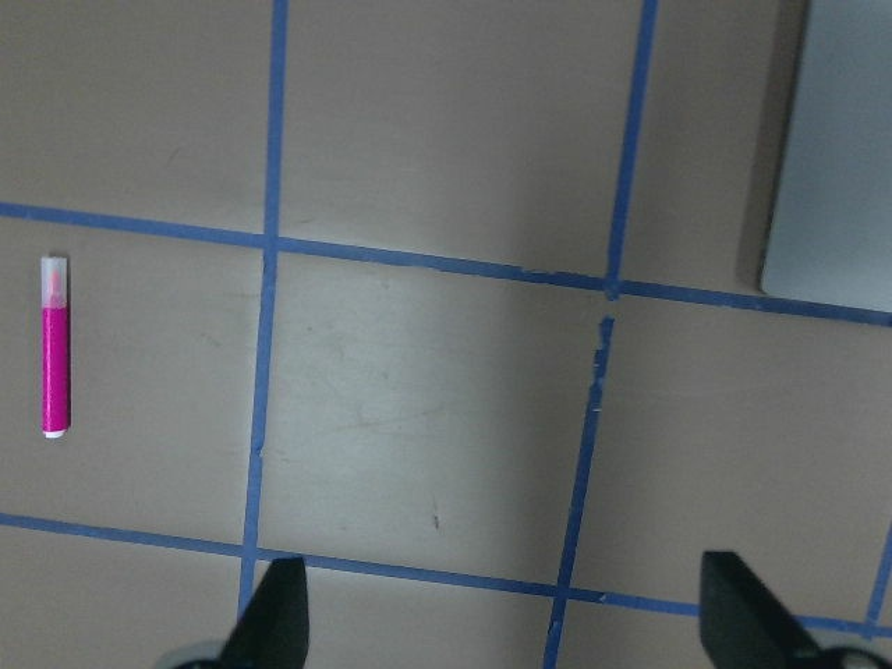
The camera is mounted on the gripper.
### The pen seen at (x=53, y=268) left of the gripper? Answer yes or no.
yes

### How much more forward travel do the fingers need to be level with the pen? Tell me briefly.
The pen: 297 mm.

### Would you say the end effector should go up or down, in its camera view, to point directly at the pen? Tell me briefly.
Looks like up.

